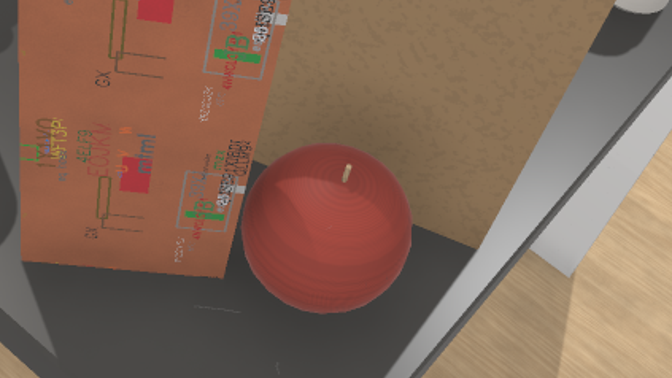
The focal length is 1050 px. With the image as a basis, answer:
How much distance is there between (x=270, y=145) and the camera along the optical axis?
22.29 inches

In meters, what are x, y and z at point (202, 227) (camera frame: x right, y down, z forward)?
(-0.062, 0.018, 0.495)

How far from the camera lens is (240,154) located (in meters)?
0.453

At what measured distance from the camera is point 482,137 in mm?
512

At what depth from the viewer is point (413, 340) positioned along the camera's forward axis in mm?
532

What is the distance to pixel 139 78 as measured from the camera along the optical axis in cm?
41.4

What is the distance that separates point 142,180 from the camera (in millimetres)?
465

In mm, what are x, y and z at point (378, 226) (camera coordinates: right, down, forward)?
(20, 17, 482)

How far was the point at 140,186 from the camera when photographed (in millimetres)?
469

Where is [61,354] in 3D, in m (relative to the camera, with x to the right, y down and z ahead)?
(-0.124, 0.074, 0.489)

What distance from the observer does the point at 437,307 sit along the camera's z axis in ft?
1.794

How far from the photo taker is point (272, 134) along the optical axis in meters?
0.559
